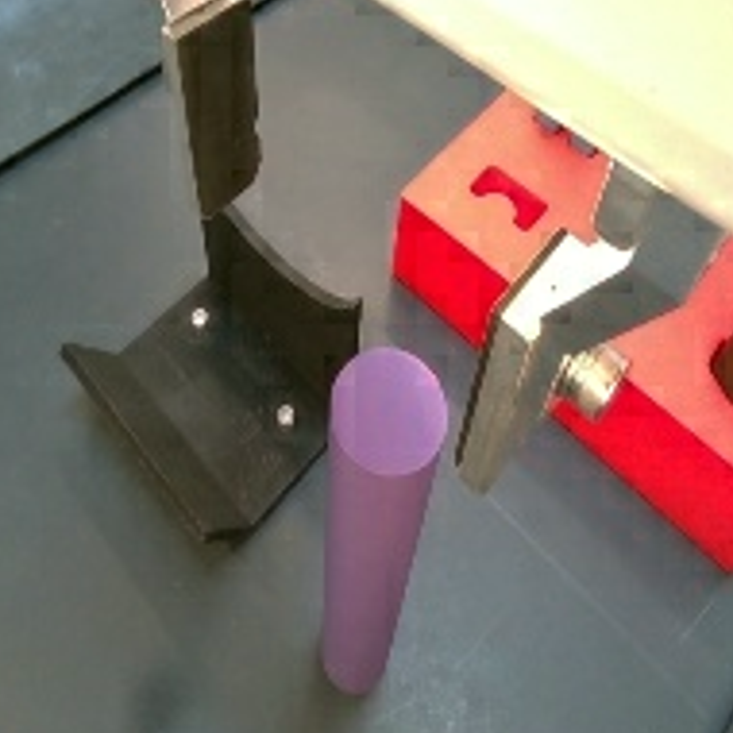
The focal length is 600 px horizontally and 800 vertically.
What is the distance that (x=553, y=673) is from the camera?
0.942 feet

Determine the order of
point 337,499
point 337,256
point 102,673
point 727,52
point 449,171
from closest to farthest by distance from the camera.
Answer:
1. point 727,52
2. point 337,499
3. point 102,673
4. point 449,171
5. point 337,256

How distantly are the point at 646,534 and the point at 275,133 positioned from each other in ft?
1.06

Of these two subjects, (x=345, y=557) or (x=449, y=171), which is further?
(x=449, y=171)

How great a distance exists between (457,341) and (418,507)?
0.21 meters

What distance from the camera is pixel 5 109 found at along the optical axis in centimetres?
42.0

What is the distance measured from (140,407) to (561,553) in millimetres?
229

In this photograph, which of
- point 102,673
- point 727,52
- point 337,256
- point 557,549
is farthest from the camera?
point 337,256

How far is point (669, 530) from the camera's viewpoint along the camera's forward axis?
328mm

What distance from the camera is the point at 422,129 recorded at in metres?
0.47

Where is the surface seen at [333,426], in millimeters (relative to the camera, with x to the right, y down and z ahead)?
(-9, 12, 165)

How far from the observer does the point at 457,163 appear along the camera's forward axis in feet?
1.24

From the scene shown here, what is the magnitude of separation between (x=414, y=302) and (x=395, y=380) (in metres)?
0.22

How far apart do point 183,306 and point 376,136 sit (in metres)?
0.19

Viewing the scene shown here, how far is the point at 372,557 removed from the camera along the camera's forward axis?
0.19 m

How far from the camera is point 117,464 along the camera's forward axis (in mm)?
318

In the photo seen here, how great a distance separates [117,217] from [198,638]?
9.29 inches

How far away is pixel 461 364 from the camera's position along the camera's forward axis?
1.212ft

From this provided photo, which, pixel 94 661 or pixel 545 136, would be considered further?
pixel 545 136

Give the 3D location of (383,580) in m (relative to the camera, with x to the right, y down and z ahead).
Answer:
(0.006, 0.054, 0.201)

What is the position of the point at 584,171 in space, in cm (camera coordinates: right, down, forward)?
(13.2, -8.8, 38.3)

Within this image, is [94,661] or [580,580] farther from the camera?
[580,580]

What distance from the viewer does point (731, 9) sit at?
68 millimetres
